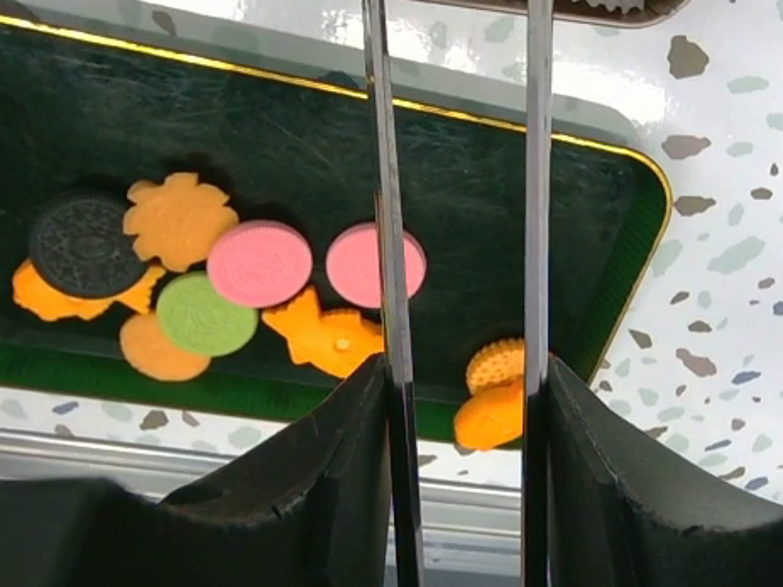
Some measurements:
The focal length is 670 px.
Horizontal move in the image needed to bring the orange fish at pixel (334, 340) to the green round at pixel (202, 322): left.
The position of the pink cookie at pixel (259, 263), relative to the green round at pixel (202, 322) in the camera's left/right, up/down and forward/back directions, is 1.3 inches right, 1.0 inches up and 0.7 inches back.
